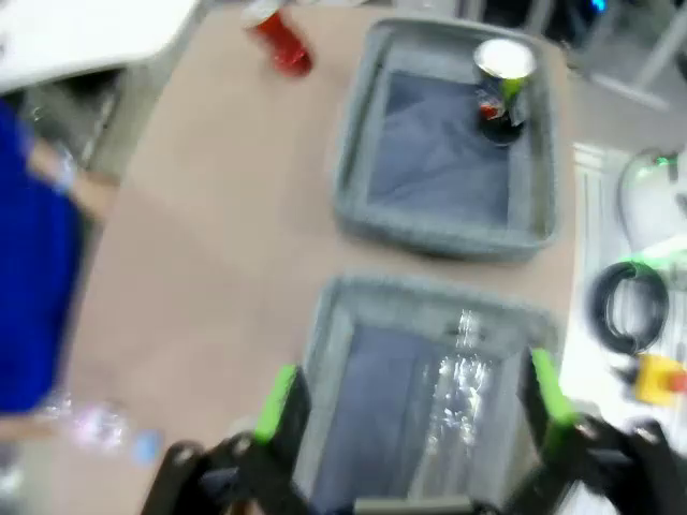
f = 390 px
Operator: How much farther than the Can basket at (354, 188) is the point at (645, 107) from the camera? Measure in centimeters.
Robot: 93.1 centimetres behind.
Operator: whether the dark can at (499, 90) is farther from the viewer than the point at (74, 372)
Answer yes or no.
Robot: no
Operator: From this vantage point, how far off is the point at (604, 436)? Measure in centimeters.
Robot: Approximately 7.7 centimetres.
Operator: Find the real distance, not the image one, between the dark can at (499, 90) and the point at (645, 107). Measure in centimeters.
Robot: Roughly 174.5 centimetres in a straight line.
